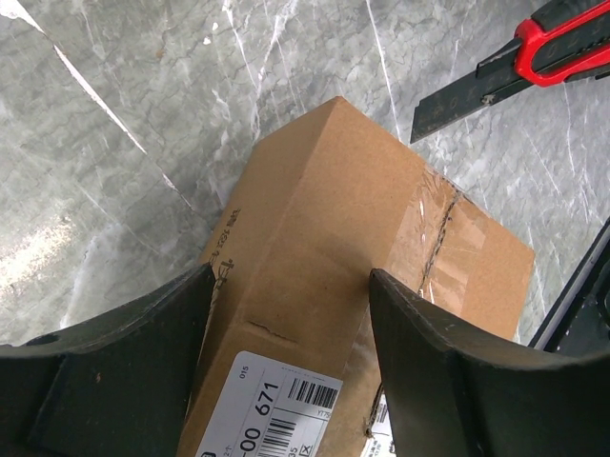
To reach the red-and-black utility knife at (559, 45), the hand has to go right.
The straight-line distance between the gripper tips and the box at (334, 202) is three centimetres.
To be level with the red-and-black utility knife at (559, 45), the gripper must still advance six centimetres.
